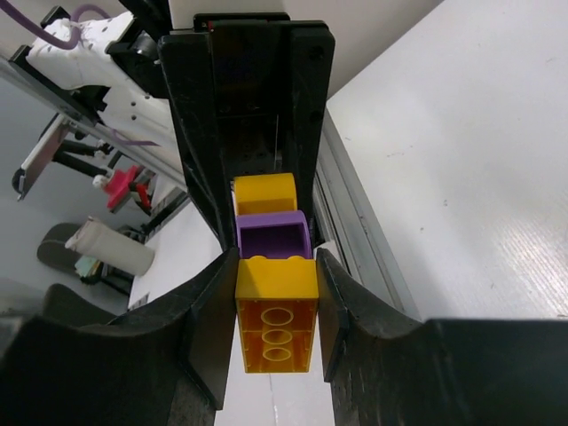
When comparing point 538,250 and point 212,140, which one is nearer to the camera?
point 212,140

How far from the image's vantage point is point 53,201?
235.1 cm

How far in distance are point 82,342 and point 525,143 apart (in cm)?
44.8

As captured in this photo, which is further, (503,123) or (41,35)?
(503,123)

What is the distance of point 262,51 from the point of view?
17.7 centimetres

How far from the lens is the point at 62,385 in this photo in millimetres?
39

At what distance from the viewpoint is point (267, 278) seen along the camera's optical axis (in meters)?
0.133

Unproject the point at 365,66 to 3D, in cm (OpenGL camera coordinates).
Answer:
(15.5, 30.5, -73.2)

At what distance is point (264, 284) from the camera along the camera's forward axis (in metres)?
0.131

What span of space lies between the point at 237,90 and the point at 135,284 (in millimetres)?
844

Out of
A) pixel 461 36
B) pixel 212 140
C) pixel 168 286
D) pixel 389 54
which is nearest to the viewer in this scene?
pixel 212 140

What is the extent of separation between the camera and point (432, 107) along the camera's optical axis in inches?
19.84

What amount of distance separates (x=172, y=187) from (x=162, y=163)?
12.40 inches

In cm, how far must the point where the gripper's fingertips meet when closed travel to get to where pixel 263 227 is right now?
1.6

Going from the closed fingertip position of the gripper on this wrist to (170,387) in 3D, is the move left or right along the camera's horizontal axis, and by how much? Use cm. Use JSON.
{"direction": "left", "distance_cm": 1.7}

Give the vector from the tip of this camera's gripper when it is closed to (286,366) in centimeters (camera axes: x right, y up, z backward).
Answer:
(0.3, -5.7, -1.8)

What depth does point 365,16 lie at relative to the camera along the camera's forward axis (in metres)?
0.671

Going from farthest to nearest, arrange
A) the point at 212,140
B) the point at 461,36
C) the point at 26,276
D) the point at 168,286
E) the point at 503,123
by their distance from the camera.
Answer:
the point at 26,276 → the point at 168,286 → the point at 461,36 → the point at 503,123 → the point at 212,140

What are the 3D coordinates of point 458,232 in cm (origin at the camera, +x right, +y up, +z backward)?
(18.3, -2.5, -38.0)

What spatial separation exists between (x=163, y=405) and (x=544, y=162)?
1.356 ft

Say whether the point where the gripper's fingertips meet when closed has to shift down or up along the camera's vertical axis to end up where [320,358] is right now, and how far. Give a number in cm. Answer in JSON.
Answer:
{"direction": "down", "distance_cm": 15.7}

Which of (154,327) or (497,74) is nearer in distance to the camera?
(154,327)

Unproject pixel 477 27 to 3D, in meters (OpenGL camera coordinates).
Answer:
(0.283, 0.278, -0.524)

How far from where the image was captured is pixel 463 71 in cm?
49.8

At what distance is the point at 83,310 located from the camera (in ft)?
5.378

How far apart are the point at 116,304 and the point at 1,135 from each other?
1.380m

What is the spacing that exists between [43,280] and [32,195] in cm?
57.0
